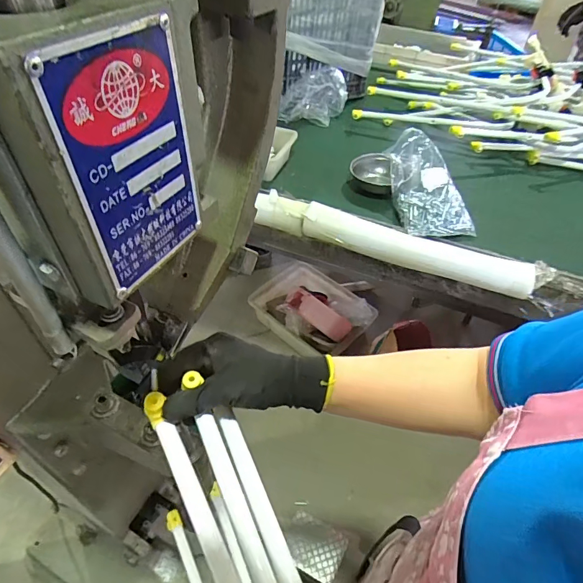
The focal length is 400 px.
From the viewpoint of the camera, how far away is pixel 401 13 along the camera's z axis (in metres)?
2.173

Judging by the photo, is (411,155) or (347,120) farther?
(347,120)

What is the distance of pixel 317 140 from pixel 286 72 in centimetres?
24.1

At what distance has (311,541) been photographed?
1.066 meters

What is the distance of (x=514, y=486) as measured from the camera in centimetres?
19.6

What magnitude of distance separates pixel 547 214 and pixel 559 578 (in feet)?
3.506

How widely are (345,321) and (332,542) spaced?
0.829m

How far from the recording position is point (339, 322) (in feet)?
5.574

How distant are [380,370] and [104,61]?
1.058ft

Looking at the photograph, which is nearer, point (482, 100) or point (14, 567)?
point (14, 567)

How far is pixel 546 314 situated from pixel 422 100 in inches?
36.43

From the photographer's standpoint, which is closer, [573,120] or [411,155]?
[411,155]

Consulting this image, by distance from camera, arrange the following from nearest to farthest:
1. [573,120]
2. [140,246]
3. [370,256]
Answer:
[140,246] < [370,256] < [573,120]

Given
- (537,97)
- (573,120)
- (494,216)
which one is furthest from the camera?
(537,97)

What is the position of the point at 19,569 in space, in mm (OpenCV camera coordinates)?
(-769, 787, 1134)

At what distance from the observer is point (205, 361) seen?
1.211 ft

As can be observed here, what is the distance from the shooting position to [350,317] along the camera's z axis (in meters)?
1.737

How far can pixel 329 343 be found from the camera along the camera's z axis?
1715 millimetres

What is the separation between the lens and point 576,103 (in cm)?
138.5

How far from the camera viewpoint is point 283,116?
4.234ft

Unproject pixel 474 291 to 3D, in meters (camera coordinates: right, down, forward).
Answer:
(0.401, -0.001, 0.877)

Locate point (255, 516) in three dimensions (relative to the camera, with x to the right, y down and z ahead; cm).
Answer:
(-3.1, 18.9, 33.7)

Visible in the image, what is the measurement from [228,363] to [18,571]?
1279 millimetres
